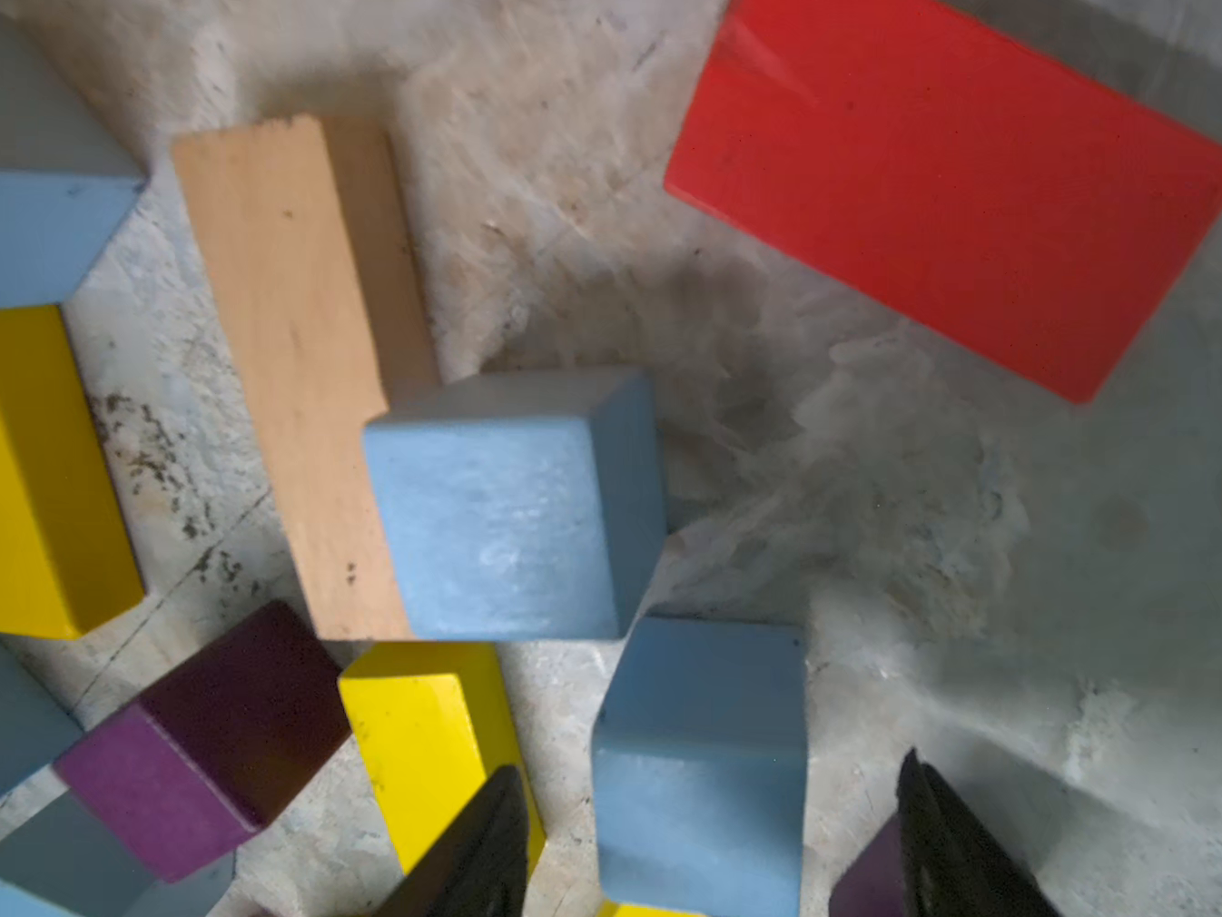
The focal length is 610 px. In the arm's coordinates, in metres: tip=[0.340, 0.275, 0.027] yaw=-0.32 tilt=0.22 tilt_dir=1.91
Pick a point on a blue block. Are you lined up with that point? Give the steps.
Blue block: at (698, 732)
Spot straight below the gripper: (702, 800)
Offset right in the image ≈ 0.000 m
Offset up in the image ≈ 0.017 m
Image right, in the arm's axes = (cos(yaw), sin(yaw)) = (cos(-0.32), sin(-0.32)) = (0.949, -0.315)
Image up, in the arm's axes = (-sin(yaw), cos(yaw)) = (0.315, 0.949)
Move = offset right × image right + offset up × image up = 0.000 × (0.949, -0.315) + 0.017 × (0.315, 0.949) = (0.005, 0.016) m
Target = tip + move = (0.340, 0.275) + (0.005, 0.016) = (0.345, 0.291) m
Distance to move = √(0.005² + 0.016²) = 0.017 m
Lined up (within 0.02 m)? 0.017 < 0.02, so yes
